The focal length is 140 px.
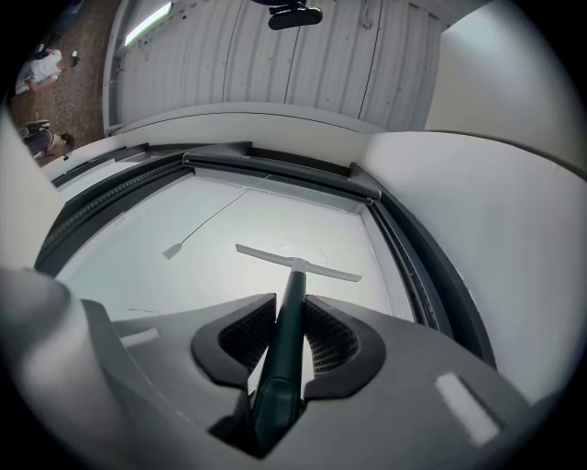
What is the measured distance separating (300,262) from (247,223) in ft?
0.718

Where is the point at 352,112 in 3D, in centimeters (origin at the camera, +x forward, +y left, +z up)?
(97.2, -52.9, 107.9)

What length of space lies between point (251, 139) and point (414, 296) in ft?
4.445

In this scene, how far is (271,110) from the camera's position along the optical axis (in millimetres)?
923

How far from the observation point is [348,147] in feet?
3.060

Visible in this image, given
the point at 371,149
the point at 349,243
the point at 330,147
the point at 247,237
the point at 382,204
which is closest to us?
the point at 247,237

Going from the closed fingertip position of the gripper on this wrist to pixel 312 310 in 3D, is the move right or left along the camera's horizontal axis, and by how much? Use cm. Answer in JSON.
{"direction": "right", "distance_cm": 2.0}

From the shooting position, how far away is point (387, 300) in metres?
0.228

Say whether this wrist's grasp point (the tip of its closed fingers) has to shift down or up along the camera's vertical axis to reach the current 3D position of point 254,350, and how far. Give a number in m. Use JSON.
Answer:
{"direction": "down", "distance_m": 0.021}

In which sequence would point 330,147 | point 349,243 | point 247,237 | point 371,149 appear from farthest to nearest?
point 330,147 > point 371,149 > point 349,243 > point 247,237

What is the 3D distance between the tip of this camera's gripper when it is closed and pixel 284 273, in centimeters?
14.6

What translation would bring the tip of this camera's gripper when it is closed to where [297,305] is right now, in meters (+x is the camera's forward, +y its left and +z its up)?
(0.001, -0.010, -0.008)

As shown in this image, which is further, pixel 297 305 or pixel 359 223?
pixel 359 223

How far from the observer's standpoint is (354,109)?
95.2 centimetres

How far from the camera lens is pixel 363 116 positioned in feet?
3.170

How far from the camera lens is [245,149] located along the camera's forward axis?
3.181ft

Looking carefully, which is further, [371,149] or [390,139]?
[371,149]

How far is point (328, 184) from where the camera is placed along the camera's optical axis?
0.430m

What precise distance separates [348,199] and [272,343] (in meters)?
0.474

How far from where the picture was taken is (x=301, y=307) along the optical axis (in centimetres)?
10.6

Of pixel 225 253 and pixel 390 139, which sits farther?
pixel 390 139

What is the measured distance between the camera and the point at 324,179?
16.88 inches

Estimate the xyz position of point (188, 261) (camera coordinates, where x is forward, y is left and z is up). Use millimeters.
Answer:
(224, 200, -56)

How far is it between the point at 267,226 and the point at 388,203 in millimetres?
377

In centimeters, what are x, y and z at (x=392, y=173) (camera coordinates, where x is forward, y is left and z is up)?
(46.7, -39.3, 23.2)

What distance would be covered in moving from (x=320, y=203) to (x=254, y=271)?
1.147 ft

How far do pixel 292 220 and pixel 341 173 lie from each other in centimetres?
84.8
